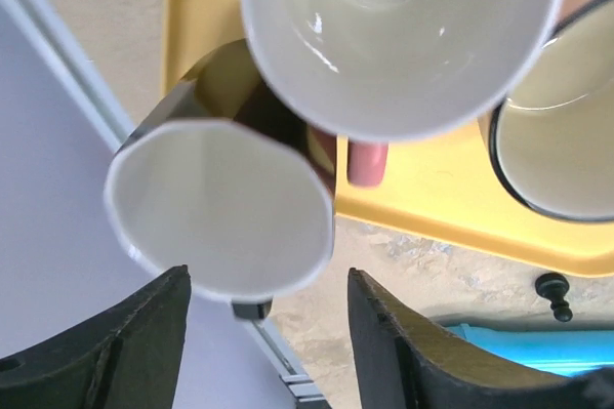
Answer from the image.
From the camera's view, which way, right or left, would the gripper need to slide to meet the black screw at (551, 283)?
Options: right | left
right
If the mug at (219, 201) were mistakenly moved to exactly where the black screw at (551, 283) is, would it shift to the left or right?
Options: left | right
right
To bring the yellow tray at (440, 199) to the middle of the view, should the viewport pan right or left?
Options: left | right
right
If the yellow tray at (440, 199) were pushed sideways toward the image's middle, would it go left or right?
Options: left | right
left
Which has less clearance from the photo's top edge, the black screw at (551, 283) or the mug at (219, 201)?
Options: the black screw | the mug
the mug
